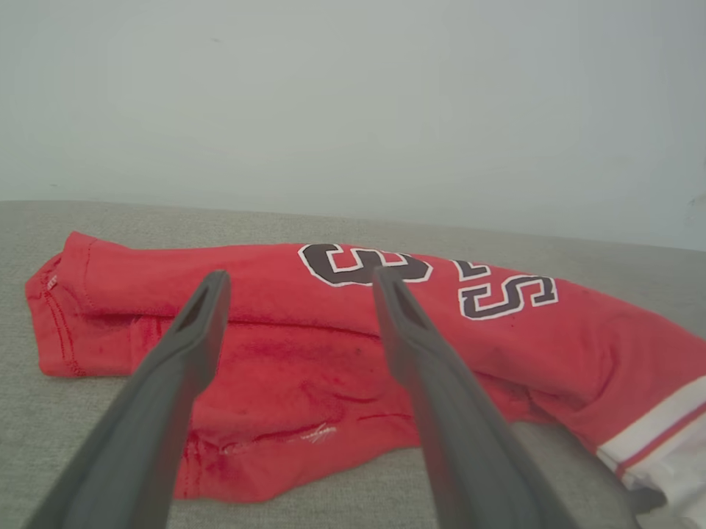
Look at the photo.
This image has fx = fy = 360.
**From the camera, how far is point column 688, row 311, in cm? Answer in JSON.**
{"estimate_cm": 35.9}

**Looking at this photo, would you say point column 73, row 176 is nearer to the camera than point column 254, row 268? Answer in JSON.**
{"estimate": false}

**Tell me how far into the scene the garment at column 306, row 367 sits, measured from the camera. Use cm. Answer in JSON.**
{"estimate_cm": 19.5}

